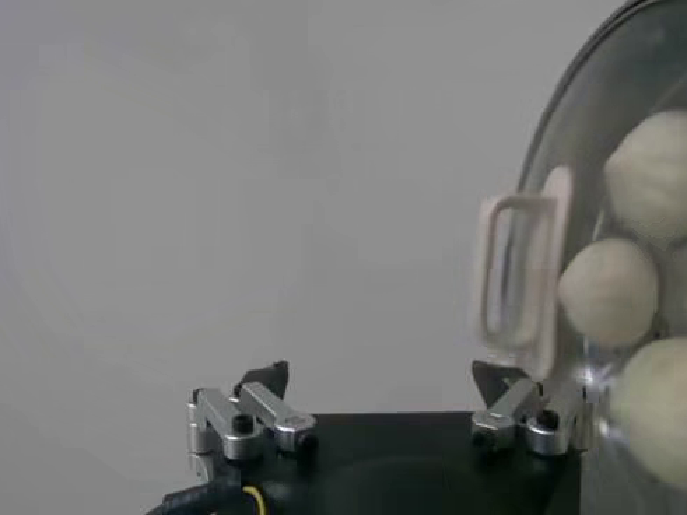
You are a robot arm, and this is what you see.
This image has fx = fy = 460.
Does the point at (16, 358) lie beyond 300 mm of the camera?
yes

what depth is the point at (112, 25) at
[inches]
Around 23.0 in.

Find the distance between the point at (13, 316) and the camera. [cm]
Looks like 62.0 cm.

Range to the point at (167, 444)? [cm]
Its depth is about 61.1 cm.

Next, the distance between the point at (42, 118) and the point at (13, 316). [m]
Around 0.265 m, point to point.

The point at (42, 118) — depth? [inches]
Close to 23.6 in.

